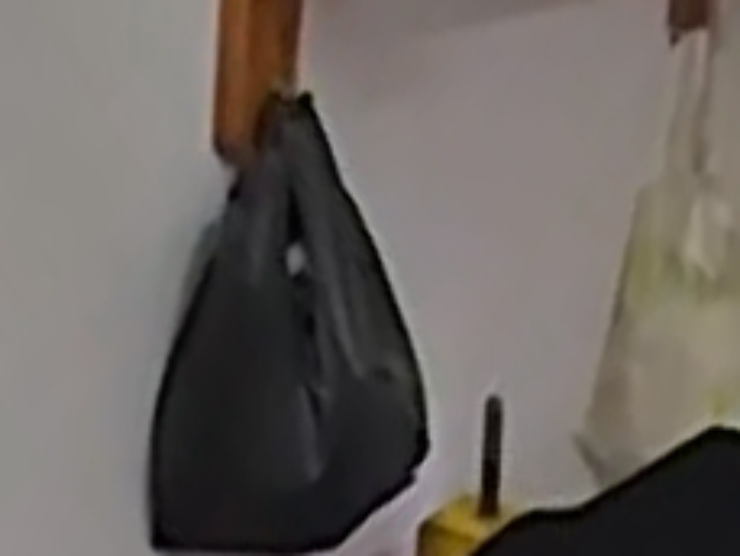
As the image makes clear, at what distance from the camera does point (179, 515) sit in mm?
1327

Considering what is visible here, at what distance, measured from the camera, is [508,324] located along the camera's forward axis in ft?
5.715

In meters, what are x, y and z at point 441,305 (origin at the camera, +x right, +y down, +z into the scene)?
(0.051, 0.020, 1.740)

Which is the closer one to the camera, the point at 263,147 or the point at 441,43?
the point at 263,147

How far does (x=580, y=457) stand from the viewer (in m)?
1.782

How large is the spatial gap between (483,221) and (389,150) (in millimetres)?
86

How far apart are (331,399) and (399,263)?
16.94 inches

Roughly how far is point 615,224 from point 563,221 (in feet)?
0.125

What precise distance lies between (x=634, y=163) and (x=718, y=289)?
0.117 metres

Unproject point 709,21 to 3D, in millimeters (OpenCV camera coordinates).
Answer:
(241, -182, 1705)

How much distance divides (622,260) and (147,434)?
0.540 metres

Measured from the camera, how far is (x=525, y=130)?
1.695 meters

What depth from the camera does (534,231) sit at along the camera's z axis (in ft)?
5.642

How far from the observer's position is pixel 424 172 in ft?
5.557

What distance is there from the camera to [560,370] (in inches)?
69.13

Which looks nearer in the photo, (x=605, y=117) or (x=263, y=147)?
(x=263, y=147)

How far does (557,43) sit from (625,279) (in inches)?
7.62

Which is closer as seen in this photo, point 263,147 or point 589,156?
point 263,147

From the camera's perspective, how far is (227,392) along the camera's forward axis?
1.305 metres

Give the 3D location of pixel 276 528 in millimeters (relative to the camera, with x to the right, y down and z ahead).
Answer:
(-51, 136, 1316)

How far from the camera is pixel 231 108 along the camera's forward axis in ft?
4.264
